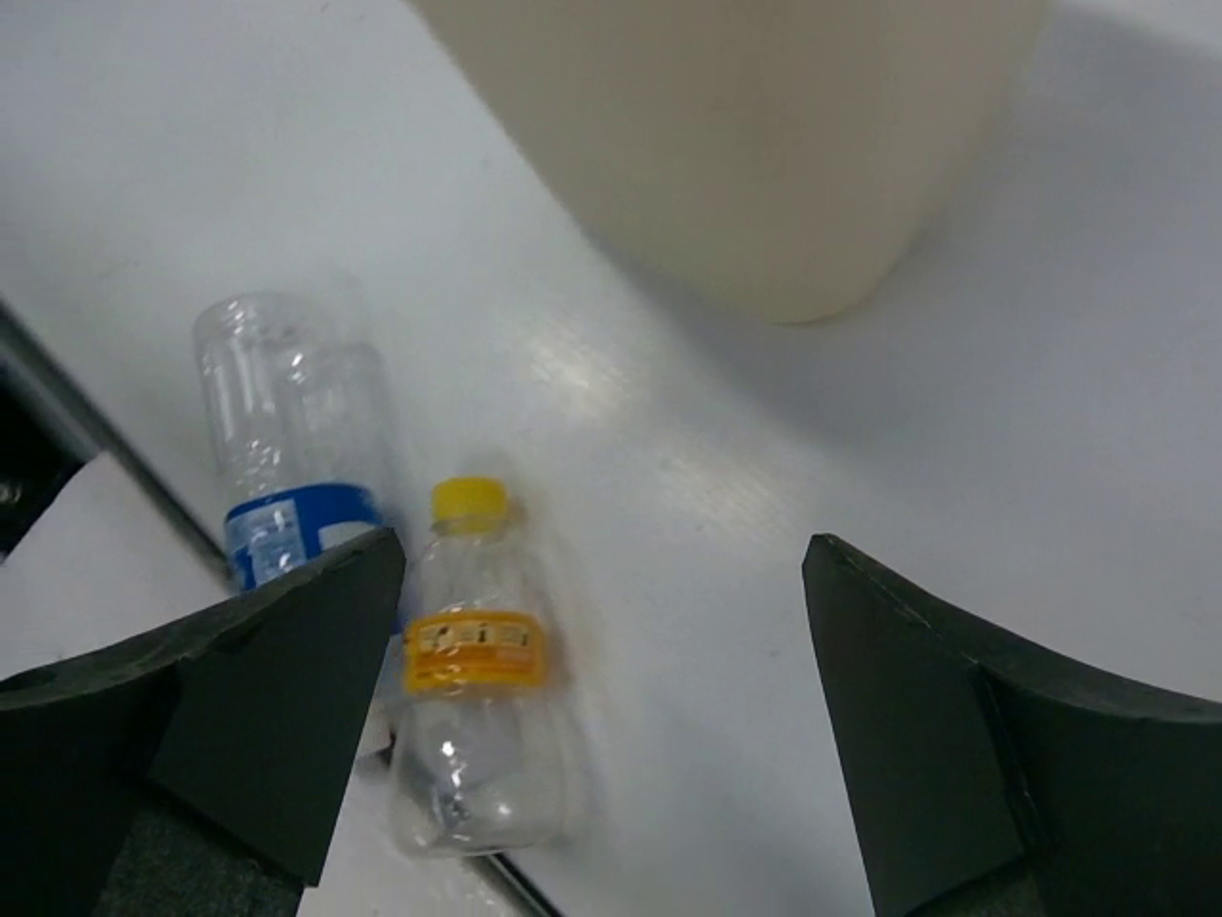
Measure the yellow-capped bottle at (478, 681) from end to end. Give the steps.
Physical span: about 14.5 cm
Endpoints: (478, 478), (478, 853)
Apparent span = 853 - 478 = 375 px
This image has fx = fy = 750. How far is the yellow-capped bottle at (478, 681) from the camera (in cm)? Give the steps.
Depth = focal length * physical span / apparent span = 750 * 14.5 / 375 = 29.0 cm
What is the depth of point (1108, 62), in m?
0.325
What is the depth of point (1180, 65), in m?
0.317
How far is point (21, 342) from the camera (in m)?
0.453
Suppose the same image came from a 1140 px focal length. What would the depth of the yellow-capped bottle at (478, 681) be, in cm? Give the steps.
Depth = focal length * physical span / apparent span = 1140 * 14.5 / 375 = 44.1 cm
